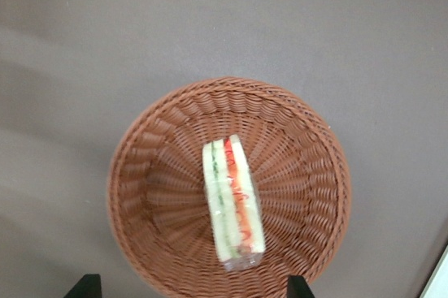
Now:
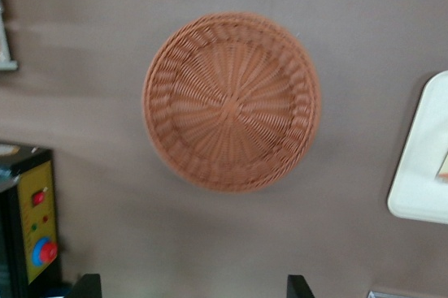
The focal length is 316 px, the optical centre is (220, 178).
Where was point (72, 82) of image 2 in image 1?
[18, 113]
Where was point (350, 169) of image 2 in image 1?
out of view
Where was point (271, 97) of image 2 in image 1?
[282, 196]
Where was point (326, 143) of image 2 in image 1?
[335, 263]
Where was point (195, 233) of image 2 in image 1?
out of view
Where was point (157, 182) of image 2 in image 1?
[103, 269]
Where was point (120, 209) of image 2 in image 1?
[41, 296]
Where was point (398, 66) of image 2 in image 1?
[436, 192]
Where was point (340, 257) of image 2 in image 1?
out of view
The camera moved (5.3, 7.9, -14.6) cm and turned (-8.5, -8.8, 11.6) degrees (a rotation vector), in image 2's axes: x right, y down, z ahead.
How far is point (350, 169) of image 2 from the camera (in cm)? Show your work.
Same point in image 1: out of view, so can't triangulate
Depth ≈ 58.7 cm
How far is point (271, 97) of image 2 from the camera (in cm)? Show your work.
Same point in image 1: (282, 196)
Lens distortion: small
Corrected for the turn = (282, 196) rotated by (8.5, 8.8, -11.6) degrees = (332, 130)
Shift in x = 332 - 271 = 61 px
Pixels from centre = 332 - 220 = 112 px
Depth = (focal length · move right - pixels from centre · move ahead) / shift = (316 · 5.3 - 112 · (-14.6)) / 61 = (1674.8 - (-1635.2)) / 61 = 3310 / 61 = 54.3 cm
